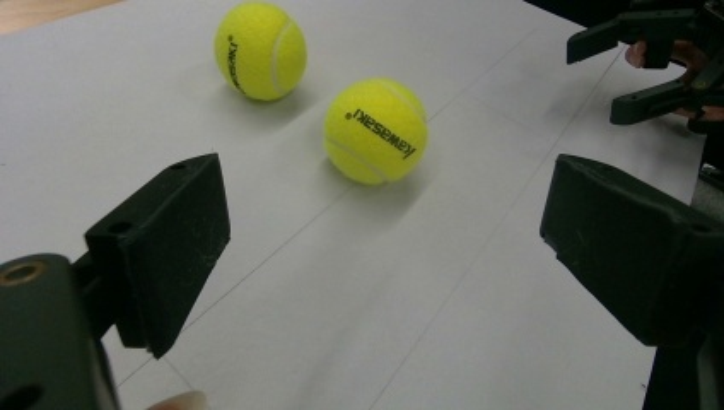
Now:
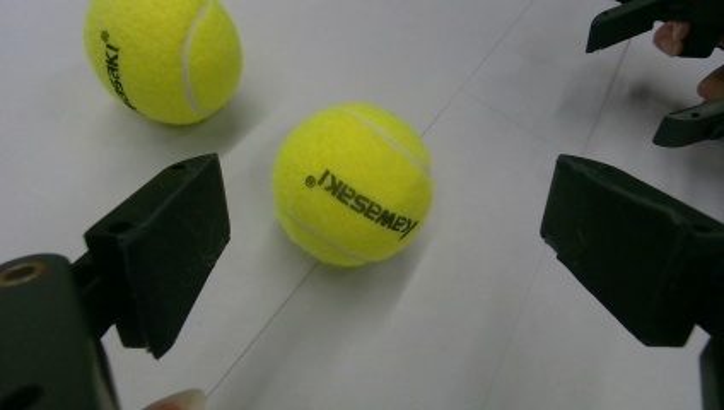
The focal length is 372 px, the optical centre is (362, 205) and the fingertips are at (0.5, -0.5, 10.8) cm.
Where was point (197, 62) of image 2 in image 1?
[281, 55]
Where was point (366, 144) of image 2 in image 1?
[383, 95]
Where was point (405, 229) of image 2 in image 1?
[406, 151]
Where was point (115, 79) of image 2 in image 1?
[231, 64]
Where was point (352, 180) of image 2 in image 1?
[374, 113]
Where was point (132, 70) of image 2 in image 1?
[243, 58]
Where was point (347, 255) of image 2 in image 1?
[369, 167]
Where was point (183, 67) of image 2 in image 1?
[273, 58]
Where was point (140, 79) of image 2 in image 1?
[247, 64]
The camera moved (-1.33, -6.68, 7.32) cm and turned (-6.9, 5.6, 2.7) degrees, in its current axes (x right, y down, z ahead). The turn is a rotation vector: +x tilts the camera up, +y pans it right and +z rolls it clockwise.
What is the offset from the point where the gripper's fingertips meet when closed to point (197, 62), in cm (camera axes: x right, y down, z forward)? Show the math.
Same point in image 1: (281, 55)
Lens distortion: small
Without the rotation = (281, 55) rotated by (6.9, -5.6, -2.7) degrees = (227, 0)
Parallax in y = 0 - 62 = -62 px
Pixels from centre = 0 - 205 = -205 px
Depth = (focal length × move down - pixels from centre × move ahead) / parallax = (372 × (-6.68) - (-205) × 7.32) / (-62) = (-2484.96 - (-1500.6)) / (-62) = -984.36 / (-62) = 15.9 cm
Right of the camera = (x - centre x) × depth / focal length = (197 - 362) × 15.9 / 372 = -7.1 cm
Down from the camera = (y - centre y) × depth / focal length = (62 - 205) × 15.9 / 372 = -6.1 cm
Offset = (right, down, depth) - fingertips = (-7.1, -6.1, 15.9) - (0.5, -0.5, 10.8) = (-7.6, -5.6, 5.1) cm
Between the fingers? no
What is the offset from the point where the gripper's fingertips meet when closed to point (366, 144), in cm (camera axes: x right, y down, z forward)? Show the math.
Same point in image 1: (383, 95)
Lens distortion: small
Without the rotation = (383, 95) rotated by (6.9, -5.6, -2.7) degrees = (340, 44)
Parallax in y = 44 - 144 = -100 px
Pixels from centre = 44 - 205 = -161 px
Depth = (focal length × move down - pixels from centre × move ahead) / parallax = (372 × (-6.68) - (-161) × 7.32) / (-100) = (-2484.96 - (-1178.52)) / (-100) = -1306.44 / (-100) = 13.1 cm
Right of the camera = (x - centre x) × depth / focal length = (366 - 362) × 13.1 / 372 = 0.1 cm
Down from the camera = (y - centre y) × depth / focal length = (144 - 205) × 13.1 / 372 = -2.1 cm
Offset = (right, down, depth) - fingertips = (0.1, -2.1, 13.1) - (0.5, -0.5, 10.8) = (-0.4, -1.6, 2.3) cm
Between the fingers? no
